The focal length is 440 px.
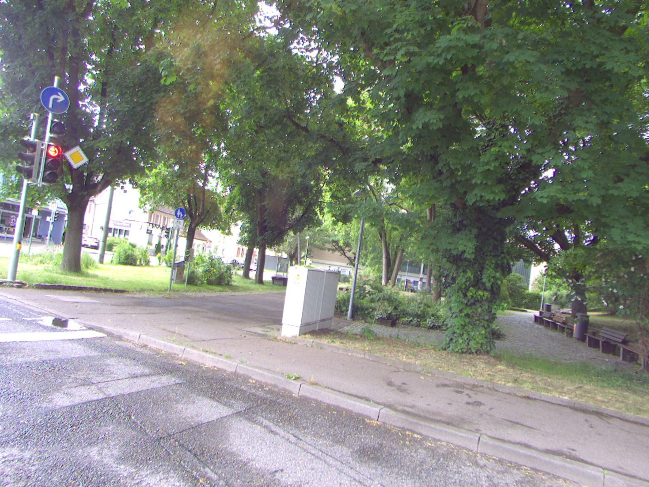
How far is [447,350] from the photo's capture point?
874 centimetres

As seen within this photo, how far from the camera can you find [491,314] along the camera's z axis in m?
8.38

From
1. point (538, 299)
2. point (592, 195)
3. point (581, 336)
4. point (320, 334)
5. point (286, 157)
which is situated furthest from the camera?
point (538, 299)

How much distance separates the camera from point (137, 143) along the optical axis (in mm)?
15021

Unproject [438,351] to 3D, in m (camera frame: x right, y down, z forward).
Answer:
(2.28, 2.09, 8.66)

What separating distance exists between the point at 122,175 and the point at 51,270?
420 cm

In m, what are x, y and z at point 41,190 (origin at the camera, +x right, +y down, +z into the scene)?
(-9.77, -1.76, 15.19)

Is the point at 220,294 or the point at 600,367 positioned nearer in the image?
the point at 600,367

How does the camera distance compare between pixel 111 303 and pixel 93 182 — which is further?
pixel 93 182

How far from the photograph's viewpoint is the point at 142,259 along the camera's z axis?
104 feet

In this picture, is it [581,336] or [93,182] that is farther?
[581,336]

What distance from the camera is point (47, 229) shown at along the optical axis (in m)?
45.4

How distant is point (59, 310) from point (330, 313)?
5509mm

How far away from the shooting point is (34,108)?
42.5ft

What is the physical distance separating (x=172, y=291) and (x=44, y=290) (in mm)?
5157

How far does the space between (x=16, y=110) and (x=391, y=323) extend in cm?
1505

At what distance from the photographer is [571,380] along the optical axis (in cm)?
777

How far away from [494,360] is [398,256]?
33.8 metres

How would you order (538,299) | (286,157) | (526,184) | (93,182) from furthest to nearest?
(538,299) → (93,182) → (286,157) → (526,184)

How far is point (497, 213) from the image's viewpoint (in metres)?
8.26

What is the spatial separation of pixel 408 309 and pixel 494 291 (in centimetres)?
833

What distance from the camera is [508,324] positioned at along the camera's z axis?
21.6 m

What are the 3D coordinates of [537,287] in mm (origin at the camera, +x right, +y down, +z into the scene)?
(31098, 6231, 63228)
